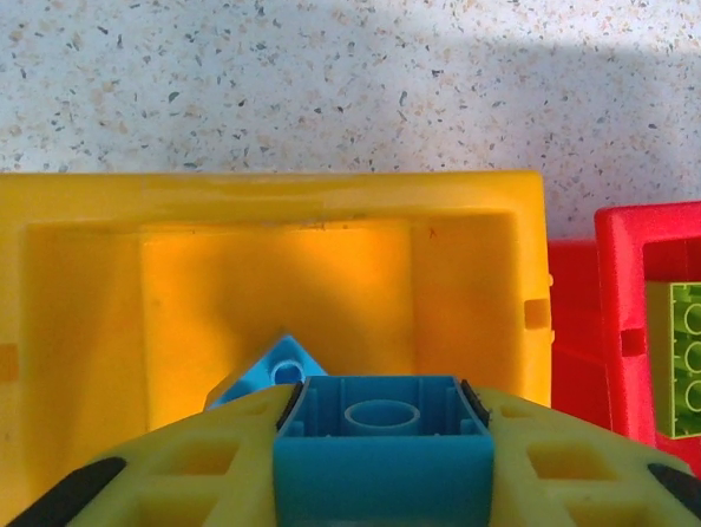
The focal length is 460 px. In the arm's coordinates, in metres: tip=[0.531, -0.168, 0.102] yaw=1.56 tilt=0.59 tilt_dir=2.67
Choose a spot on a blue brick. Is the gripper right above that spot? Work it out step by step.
Blue brick: pixel (384, 469)
Spot straight below the gripper: (383, 411)
Gap right in the image ~ -0.008 m
Gap up in the image ~ 0.001 m
Image right, in the arm's axes = (cos(yaw), sin(yaw)) = (cos(1.56), sin(1.56)) = (0.011, 1.000)
Image up, in the arm's axes = (-sin(yaw), cos(yaw)) = (-1.000, 0.011)
Move = gap right * image right + gap up * image up = -0.008 * (0.011, 1.000) + 0.001 * (-1.000, 0.011) = (-0.001, -0.008) m
Target = tip + move = (0.531, -0.168) + (-0.001, -0.008) = (0.530, -0.176) m
Distance to move = sqrt((-0.001)**2 + (-0.008)**2) = 0.008 m
Lined up (within 0.02 m)? 0.008 < 0.02, so yes
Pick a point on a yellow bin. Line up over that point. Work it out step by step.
Yellow bin: pixel (273, 190)
Spot straight below the gripper: (383, 411)
Gap right in the image ~ -0.021 m
Gap up in the image ~ 0.045 m
Image right, in the arm's axes = (cos(yaw), sin(yaw)) = (cos(1.56), sin(1.56)) = (0.011, 1.000)
Image up, in the arm's axes = (-sin(yaw), cos(yaw)) = (-1.000, 0.011)
Move = gap right * image right + gap up * image up = -0.021 * (0.011, 1.000) + 0.045 * (-1.000, 0.011) = (-0.045, -0.021) m
Target = tip + move = (0.531, -0.168) + (-0.045, -0.021) = (0.486, -0.189) m
Distance to move = sqrt((-0.045)**2 + (-0.021)**2) = 0.050 m
Lined up before the move (within 0.02 m)? 0.050 >= 0.02, so no
